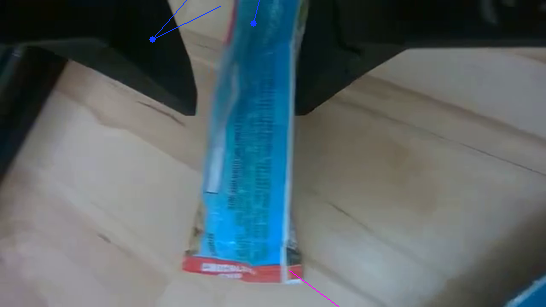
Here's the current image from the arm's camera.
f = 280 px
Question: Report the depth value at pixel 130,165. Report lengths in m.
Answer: 0.127m or so.

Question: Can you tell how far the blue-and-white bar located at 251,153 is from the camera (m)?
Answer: About 0.088m from the camera.

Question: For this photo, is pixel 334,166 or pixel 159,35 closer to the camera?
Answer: Pixel 159,35.

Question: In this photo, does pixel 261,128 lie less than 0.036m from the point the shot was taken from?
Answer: No

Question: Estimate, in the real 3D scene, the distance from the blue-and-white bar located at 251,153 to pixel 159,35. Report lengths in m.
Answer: roughly 0.043m

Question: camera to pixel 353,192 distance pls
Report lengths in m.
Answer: Somewhere near 0.097m.

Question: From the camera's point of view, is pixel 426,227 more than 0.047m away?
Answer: Yes

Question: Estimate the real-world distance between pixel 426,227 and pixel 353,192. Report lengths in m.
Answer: ~0.025m

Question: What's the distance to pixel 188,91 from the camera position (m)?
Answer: Depth: 0.097m.

